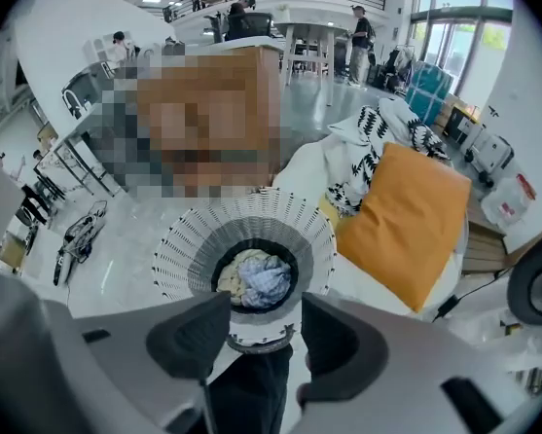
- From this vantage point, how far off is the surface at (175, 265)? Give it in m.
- The surface at (175, 265) sits about 0.352 meters away.
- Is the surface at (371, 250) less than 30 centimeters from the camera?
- No
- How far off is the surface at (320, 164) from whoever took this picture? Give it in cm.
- 73.3 centimeters, roughly.
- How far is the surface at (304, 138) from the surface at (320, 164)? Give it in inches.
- About 11.0 inches.
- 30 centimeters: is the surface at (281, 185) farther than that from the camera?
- Yes
